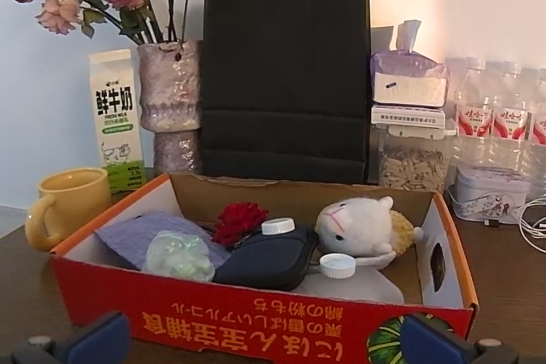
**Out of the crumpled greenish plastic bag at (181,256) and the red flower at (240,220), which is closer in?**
crumpled greenish plastic bag

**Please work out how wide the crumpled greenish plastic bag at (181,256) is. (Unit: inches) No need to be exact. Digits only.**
2

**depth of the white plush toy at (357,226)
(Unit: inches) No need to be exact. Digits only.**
13

